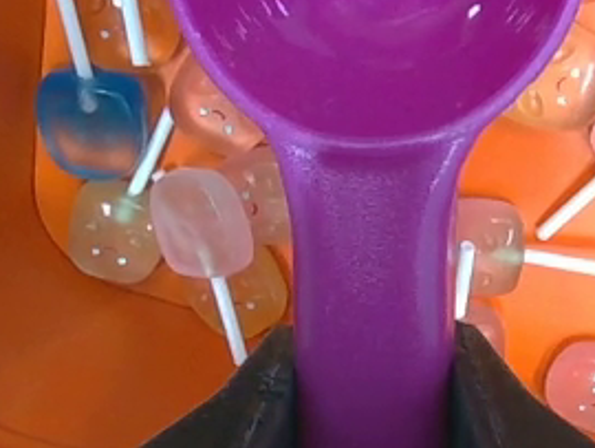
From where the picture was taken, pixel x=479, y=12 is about 4.6 in away.
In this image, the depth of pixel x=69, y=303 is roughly 7.4 in.
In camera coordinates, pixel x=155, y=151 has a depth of 7.0 in.
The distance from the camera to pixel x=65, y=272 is 7.6 in.
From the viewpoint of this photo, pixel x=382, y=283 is 4.5 in away.
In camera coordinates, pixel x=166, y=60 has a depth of 6.6 in.
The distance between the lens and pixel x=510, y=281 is 6.7 in.
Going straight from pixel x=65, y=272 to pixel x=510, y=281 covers 3.7 in.
